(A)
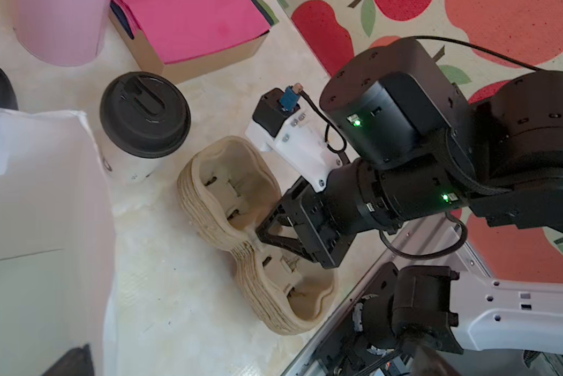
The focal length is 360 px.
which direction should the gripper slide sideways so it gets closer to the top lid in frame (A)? left
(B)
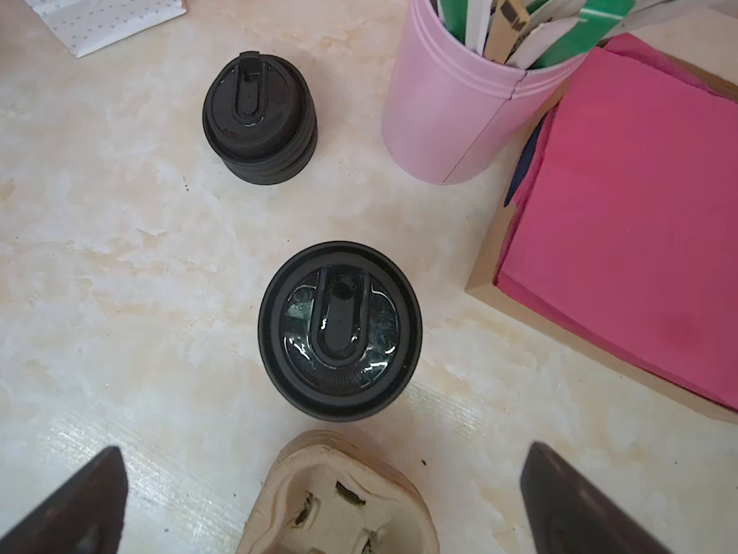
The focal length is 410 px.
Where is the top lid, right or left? left
